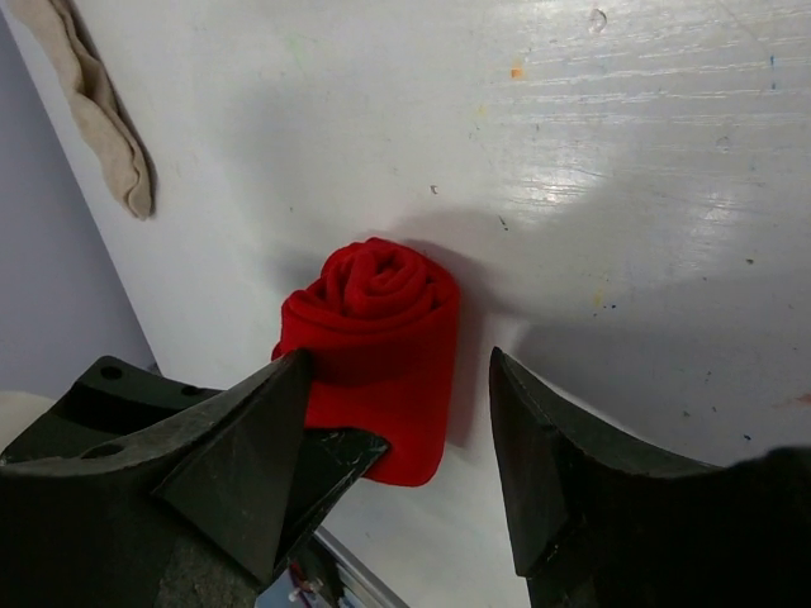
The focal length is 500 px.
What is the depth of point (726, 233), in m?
0.097
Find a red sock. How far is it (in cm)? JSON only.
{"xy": [375, 322], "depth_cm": 14.5}
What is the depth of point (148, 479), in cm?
6.2
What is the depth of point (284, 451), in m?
0.121
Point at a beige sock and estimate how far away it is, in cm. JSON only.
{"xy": [105, 142], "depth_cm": 33.2}
